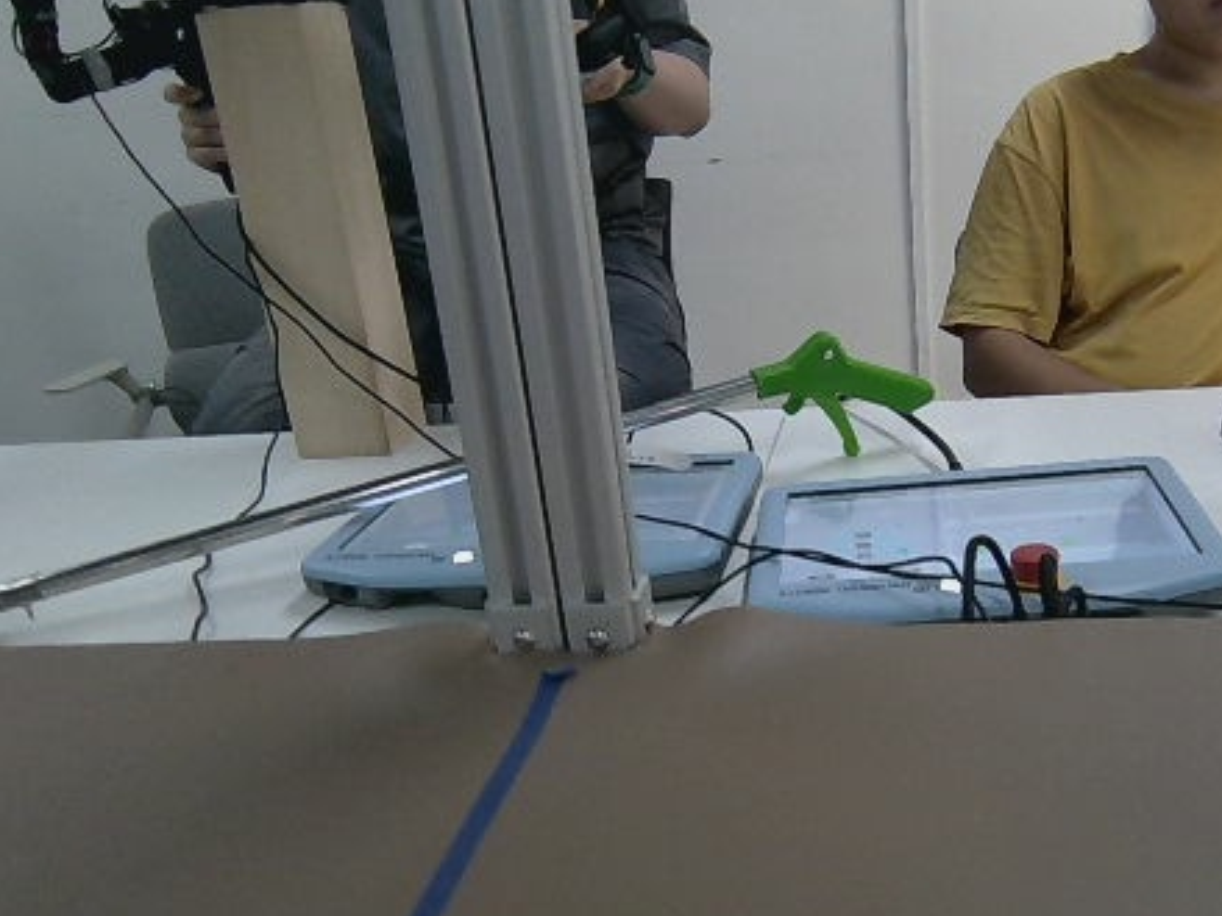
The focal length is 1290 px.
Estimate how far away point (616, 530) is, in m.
0.54
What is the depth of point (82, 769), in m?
0.51
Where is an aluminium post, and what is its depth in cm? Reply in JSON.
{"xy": [508, 265], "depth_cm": 49.5}
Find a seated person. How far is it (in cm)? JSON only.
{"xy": [1215, 151], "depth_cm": 141.1}
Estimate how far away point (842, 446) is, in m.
1.11
